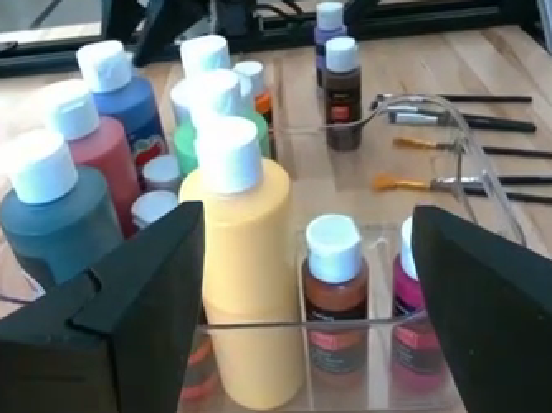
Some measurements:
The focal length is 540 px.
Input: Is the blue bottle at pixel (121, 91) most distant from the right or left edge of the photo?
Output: right
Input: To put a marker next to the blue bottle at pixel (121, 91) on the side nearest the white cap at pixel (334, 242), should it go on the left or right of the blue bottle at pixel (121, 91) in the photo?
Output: right
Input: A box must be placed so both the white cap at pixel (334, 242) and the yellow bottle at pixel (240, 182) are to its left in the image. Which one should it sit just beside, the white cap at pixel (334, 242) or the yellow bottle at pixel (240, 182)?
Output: the white cap
